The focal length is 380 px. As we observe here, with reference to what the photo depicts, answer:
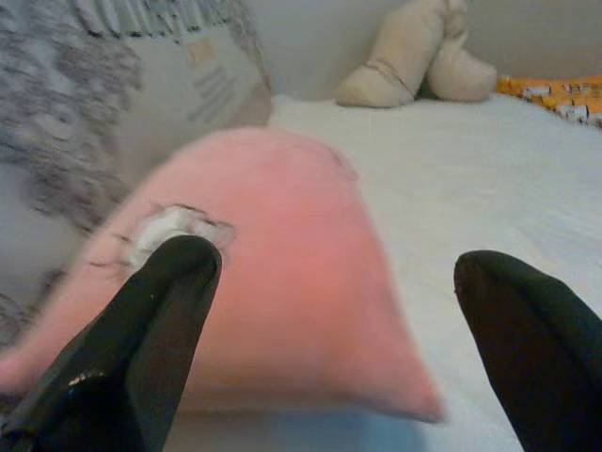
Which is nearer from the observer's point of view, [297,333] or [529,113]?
[297,333]

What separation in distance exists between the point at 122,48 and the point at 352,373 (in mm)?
451

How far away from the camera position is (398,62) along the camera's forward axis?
1.11 meters

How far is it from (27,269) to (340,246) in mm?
223

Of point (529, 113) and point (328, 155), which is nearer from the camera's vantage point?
point (328, 155)

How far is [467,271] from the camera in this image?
9.6cm

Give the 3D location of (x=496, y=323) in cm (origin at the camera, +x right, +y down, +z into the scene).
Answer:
(4.2, 2.1, 8.4)

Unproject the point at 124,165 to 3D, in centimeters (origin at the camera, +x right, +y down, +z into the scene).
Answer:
(-19.4, -6.8, 41.8)

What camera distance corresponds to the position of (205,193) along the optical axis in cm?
31.5

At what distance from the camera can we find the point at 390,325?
26.2cm

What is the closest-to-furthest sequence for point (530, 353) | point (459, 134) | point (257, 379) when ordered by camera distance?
point (530, 353) → point (257, 379) → point (459, 134)

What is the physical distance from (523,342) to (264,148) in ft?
1.16

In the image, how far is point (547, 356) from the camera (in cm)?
6.7

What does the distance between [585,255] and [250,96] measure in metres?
0.82

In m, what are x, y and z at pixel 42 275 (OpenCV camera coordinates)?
(-0.190, 0.034, 0.281)

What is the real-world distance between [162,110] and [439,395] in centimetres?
47.8

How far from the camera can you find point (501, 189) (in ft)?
2.05

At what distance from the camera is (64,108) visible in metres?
0.34

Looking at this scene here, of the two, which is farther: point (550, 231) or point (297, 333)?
point (550, 231)

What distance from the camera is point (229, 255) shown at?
26.4cm

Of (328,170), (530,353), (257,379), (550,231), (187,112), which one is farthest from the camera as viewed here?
(187,112)

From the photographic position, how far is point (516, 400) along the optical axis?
0.08m

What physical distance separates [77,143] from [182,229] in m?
0.16
